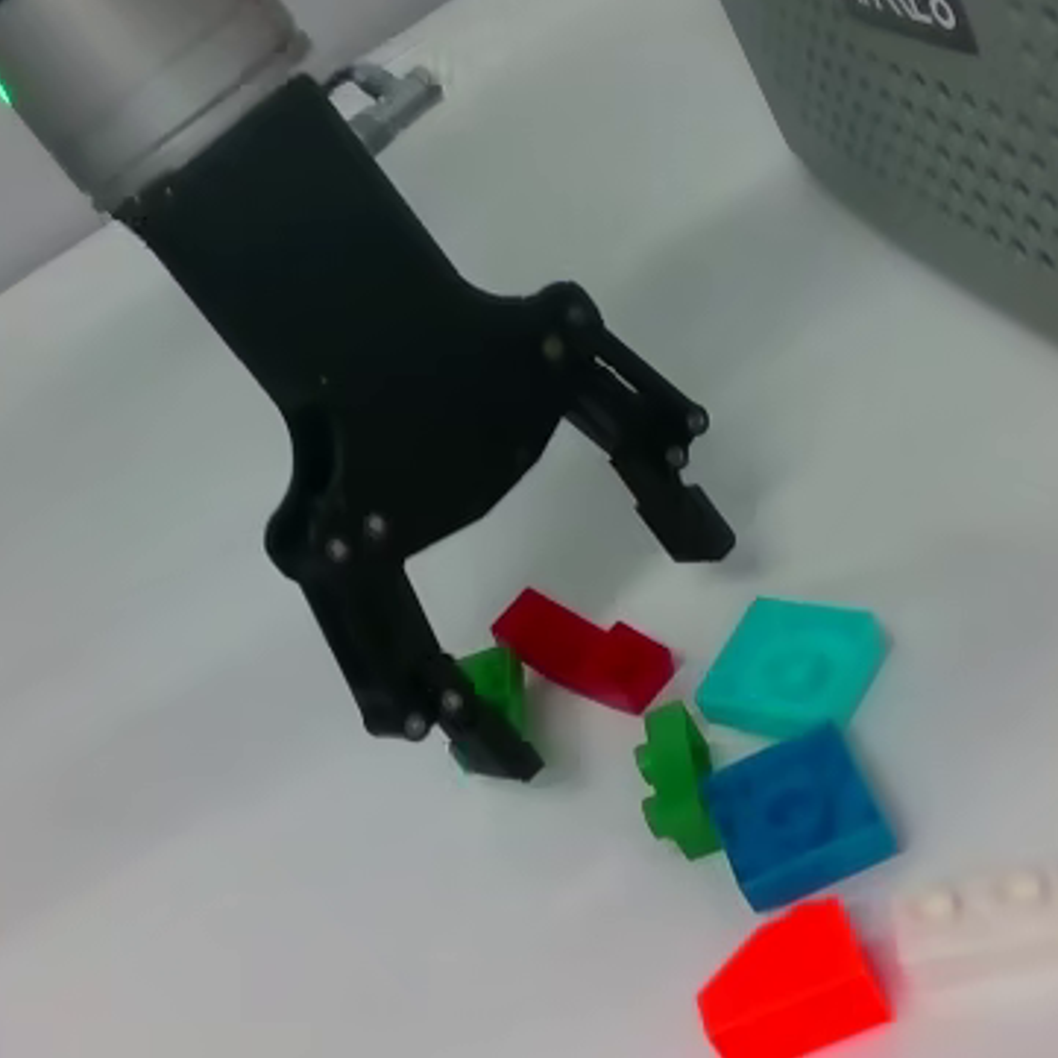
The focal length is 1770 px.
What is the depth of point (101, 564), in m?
0.596
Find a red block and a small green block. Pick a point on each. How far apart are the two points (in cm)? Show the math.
Red block: pixel (795, 992), depth ≈ 32.5 cm
Small green block: pixel (672, 757), depth ≈ 38.3 cm
Difference across the image ≈ 3.4 cm
Depth difference = 38.3 − 32.5 = 5.8 cm
Distance = √(difference across the image² + depth difference²) = √(3.4² + 5.8²) = 6.7 cm
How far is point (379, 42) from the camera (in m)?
0.859
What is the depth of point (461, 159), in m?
0.697
